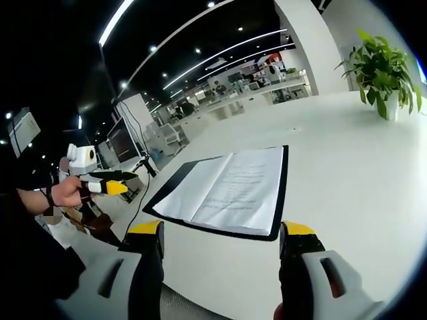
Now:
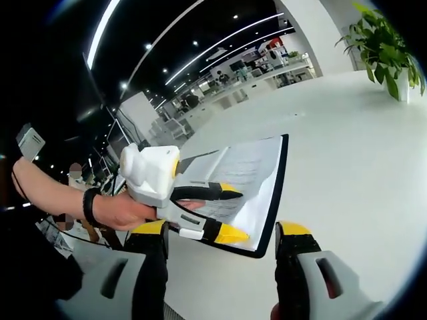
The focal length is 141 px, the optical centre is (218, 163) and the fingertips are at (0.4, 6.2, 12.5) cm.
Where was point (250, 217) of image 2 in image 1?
[257, 214]
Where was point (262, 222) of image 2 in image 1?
[269, 219]
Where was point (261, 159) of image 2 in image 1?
[266, 165]
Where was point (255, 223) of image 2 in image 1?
[262, 220]
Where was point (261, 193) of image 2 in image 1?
[267, 193]
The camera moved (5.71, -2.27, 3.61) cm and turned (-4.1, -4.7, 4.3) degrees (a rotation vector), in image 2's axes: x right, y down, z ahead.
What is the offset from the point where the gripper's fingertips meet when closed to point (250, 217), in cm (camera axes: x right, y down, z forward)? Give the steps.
Same point in image 1: (257, 214)
Lens distortion: too large to triangulate
Estimated depth ≈ 20.9 cm
Right of the camera ≈ 5.0 cm
Down from the camera ≈ 8.6 cm
Offset = (right, down, depth) − fingertips = (5.0, 8.6, 20.9) − (0.4, 6.2, 12.5) = (4.6, 2.4, 8.4) cm
Between the fingers? no
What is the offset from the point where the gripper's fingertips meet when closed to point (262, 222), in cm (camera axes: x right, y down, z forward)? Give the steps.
Same point in image 1: (269, 219)
Lens distortion: too large to triangulate
Estimated depth ≈ 19.6 cm
Right of the camera ≈ 6.7 cm
Down from the camera ≈ 9.1 cm
Offset = (right, down, depth) − fingertips = (6.7, 9.1, 19.6) − (0.4, 6.2, 12.5) = (6.3, 2.9, 7.1) cm
Between the fingers? no
